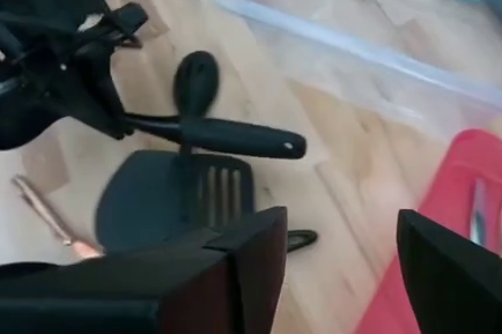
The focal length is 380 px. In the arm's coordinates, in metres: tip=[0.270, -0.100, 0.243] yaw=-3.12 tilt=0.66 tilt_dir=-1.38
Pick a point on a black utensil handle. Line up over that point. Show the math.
Black utensil handle: at (235, 135)
Going straight down, the gripper lands at: (352, 257)
Error right in the image ≈ -0.090 m
Error up in the image ≈ 0.093 m
Image right, in the arm's axes = (cos(yaw), sin(yaw)) = (cos(-3.12), sin(-3.12)) = (-1.000, -0.022)
Image up, in the arm's axes = (-sin(yaw), cos(yaw)) = (0.022, -1.000)
Move = error right * image right + error up * image up = -0.090 * (-1.000, -0.022) + 0.093 * (0.022, -1.000) = (0.092, -0.091) m
New position = tip + move = (0.270, -0.100) + (0.092, -0.091) = (0.362, -0.191) m
Length of the move = sqrt(0.092^2 + (-0.091)^2) = 0.129 m
Lined up already (within 0.02 m)? 0.129 >= 0.02, so no
